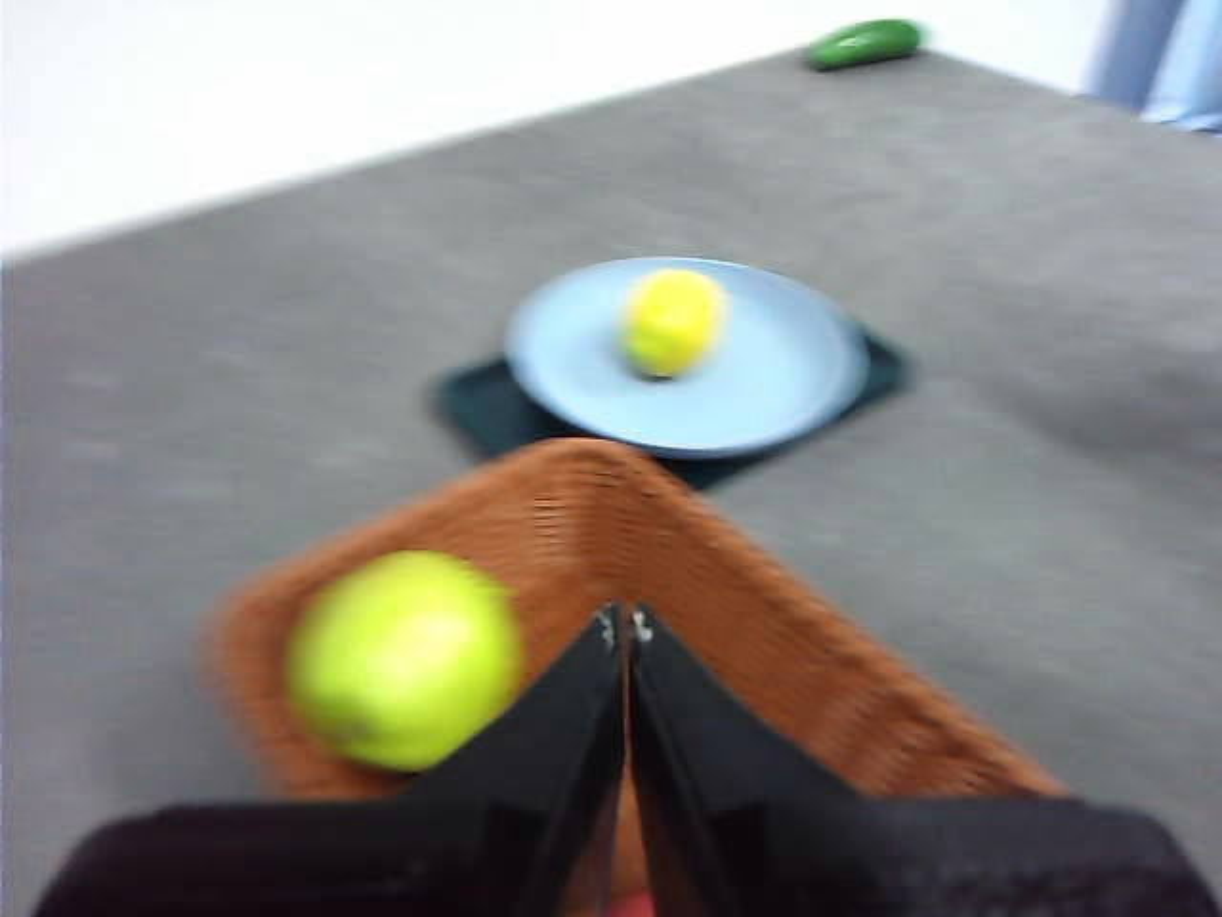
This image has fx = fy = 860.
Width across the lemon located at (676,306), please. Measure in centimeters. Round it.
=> 6cm
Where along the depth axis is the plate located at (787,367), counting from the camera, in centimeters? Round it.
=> 54cm
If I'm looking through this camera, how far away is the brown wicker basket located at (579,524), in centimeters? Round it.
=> 41cm
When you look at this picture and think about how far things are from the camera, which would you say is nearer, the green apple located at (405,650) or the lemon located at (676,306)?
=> the green apple
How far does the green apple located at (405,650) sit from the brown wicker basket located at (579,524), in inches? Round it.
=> 5in
